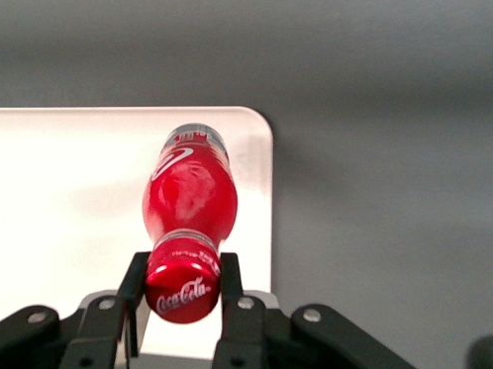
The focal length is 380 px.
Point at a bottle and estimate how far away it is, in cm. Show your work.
Pixel: (187, 203)
Edge pixels: (145, 224), (234, 224)
Size in the image = 234 − 145 = 89 px
True size ≈ 4.3 cm
Depth = focal length × true size / size in the image = 380 × 4.3 / 89 = 18.4 cm
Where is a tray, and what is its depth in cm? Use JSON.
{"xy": [41, 203], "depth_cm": 42.5}
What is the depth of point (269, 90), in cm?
38.7
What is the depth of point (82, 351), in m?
0.081
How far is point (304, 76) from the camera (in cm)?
38.2
